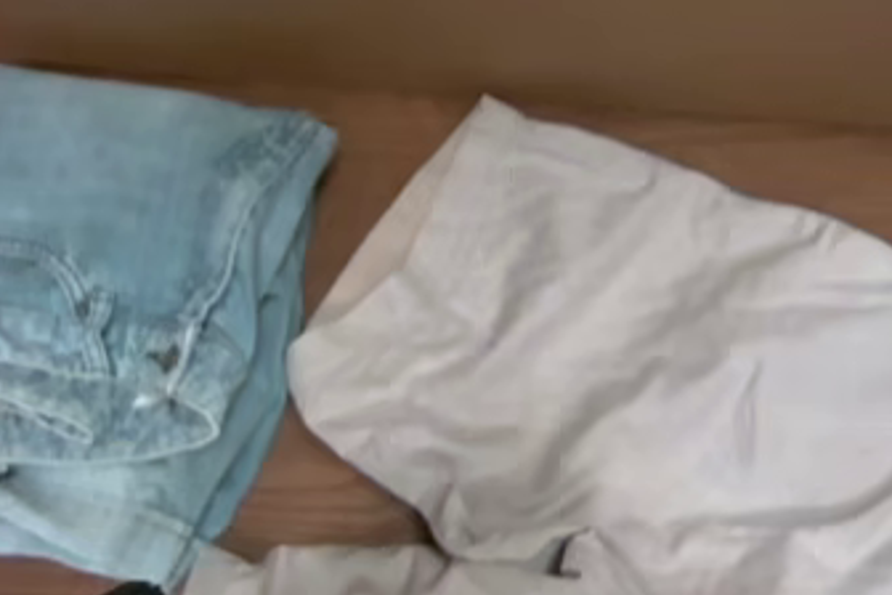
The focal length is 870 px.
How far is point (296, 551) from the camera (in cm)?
48.6
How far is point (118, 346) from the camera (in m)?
0.494
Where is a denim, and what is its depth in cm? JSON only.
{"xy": [78, 320], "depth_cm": 48.9}
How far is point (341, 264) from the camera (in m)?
0.546
